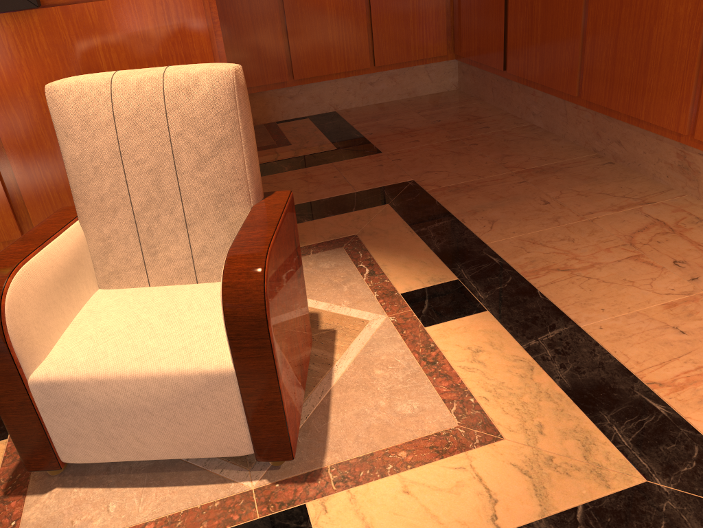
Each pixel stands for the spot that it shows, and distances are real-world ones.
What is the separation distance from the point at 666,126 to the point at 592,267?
0.92 meters

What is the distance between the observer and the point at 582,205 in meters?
2.83

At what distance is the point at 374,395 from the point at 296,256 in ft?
1.58

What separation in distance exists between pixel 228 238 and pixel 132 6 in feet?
2.90

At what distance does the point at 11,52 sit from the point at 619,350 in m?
2.16

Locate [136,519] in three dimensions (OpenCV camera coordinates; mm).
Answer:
(-537, 700, 1524)

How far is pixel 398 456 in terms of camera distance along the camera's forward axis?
162cm

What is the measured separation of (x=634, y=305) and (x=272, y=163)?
2313 mm

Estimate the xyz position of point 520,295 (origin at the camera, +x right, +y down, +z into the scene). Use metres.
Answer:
(0.62, 0.20, 2.23)

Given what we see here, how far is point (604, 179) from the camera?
3078 mm

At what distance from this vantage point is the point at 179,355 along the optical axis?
1503 millimetres

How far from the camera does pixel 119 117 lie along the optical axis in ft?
5.41

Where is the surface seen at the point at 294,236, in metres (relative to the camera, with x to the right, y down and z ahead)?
(-0.17, -0.01, 1.82)

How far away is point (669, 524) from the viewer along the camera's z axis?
4.51 ft

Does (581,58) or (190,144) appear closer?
(190,144)

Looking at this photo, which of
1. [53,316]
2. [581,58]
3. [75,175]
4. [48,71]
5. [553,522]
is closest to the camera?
[553,522]

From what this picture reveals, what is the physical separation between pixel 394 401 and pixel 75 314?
950 mm

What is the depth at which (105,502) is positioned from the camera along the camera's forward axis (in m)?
1.58

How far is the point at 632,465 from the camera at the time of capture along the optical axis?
153 centimetres

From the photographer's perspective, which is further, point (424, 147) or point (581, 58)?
point (424, 147)

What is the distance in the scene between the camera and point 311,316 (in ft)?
7.36

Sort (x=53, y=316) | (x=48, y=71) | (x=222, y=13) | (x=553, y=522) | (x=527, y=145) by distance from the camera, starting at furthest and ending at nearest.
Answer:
(x=222, y=13)
(x=527, y=145)
(x=48, y=71)
(x=53, y=316)
(x=553, y=522)

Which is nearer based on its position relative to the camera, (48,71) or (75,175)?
(75,175)
